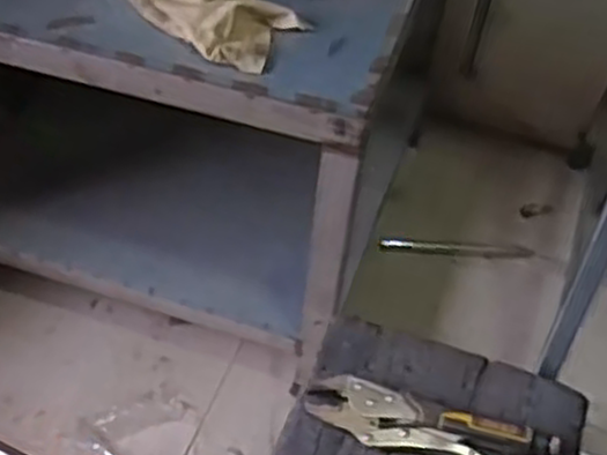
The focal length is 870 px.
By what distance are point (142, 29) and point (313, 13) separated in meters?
0.185

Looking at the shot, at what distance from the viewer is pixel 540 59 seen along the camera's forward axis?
1476 millimetres

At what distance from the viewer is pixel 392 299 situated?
135.8 cm

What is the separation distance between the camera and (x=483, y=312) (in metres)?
1.385

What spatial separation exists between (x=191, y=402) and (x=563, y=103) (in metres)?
0.787

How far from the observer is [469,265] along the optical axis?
4.713ft

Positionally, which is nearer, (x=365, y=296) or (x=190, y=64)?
(x=190, y=64)

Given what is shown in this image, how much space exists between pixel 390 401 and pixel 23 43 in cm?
51.8

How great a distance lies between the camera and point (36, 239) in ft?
4.011

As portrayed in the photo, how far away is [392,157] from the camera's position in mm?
1354

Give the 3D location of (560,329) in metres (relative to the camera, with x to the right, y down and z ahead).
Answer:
(0.308, 0.127, 1.101)

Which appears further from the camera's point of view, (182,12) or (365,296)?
(365,296)

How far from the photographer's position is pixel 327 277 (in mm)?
1028

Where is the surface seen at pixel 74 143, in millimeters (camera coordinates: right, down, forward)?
(-336, -122, 1244)

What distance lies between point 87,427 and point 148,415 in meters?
0.089

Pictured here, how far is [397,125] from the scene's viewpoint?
4.476ft

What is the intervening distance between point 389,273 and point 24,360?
588mm

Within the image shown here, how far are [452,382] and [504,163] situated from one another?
0.828 m

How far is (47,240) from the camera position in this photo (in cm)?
122.1

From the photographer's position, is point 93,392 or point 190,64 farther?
point 93,392

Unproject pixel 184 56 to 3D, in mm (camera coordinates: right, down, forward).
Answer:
(-123, -174, 885)
